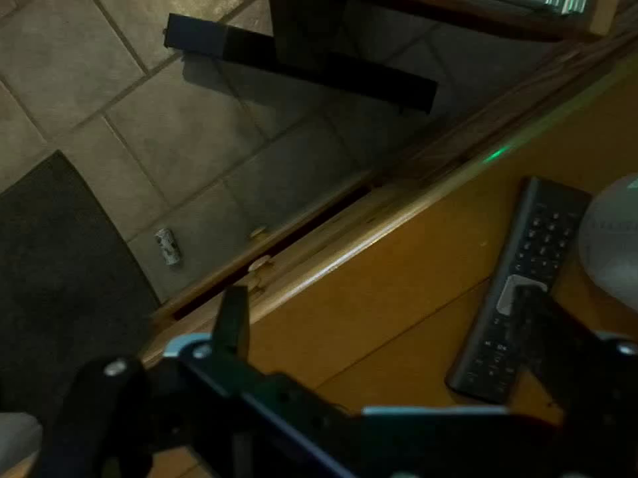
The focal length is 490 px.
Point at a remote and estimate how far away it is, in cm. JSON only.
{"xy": [553, 203], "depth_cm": 39.0}
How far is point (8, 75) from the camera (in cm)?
120.5
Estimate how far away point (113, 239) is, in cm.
126.4
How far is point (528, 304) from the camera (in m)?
0.149
